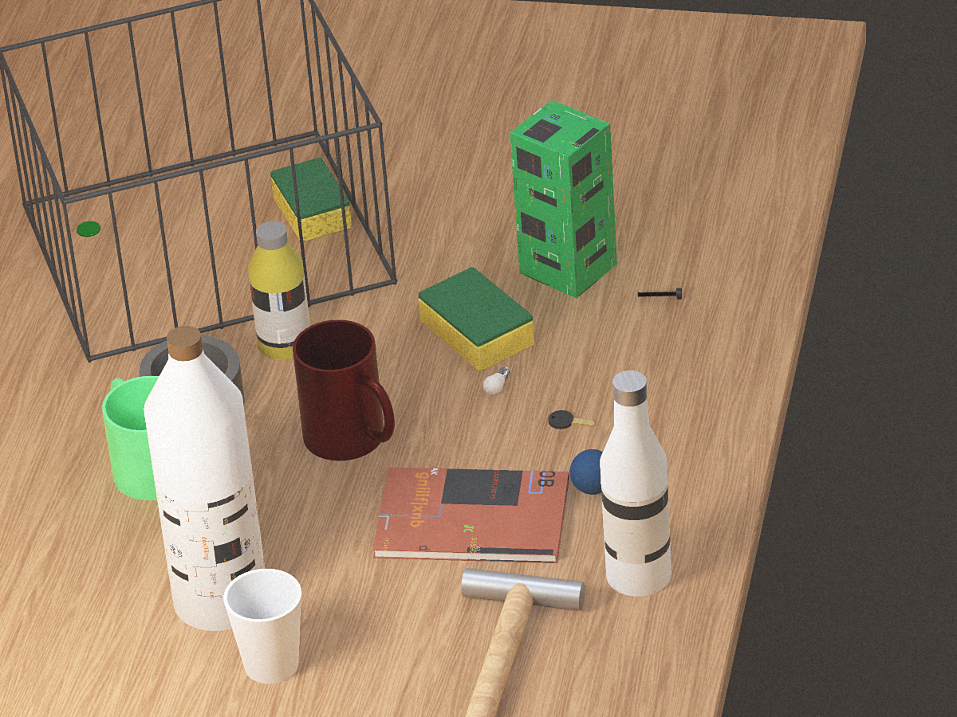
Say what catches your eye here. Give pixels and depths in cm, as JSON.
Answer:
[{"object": "box", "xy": [564, 197], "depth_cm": 380.1}, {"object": "sponge", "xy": [476, 319], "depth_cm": 379.9}]

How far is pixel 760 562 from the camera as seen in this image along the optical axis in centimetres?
470.0

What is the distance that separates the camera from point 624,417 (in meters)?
3.415

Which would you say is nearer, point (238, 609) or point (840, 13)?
point (238, 609)

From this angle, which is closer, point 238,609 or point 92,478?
point 238,609

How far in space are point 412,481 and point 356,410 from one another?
0.087 meters

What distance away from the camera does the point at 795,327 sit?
3.818 metres

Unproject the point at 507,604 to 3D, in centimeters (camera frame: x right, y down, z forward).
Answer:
(2.6, 22.3, 349.6)

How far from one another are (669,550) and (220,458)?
429 mm

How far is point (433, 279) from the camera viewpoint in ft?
12.843

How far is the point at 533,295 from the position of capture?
12.740 ft

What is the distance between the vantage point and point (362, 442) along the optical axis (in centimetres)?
369.6

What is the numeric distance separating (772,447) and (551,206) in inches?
13.56

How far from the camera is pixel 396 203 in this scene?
13.182 feet

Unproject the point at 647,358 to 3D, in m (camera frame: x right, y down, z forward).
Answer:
(0.167, 0.000, 3.795)

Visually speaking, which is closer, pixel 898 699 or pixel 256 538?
pixel 256 538

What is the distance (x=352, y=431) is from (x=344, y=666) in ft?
0.951

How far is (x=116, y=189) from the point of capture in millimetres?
3728
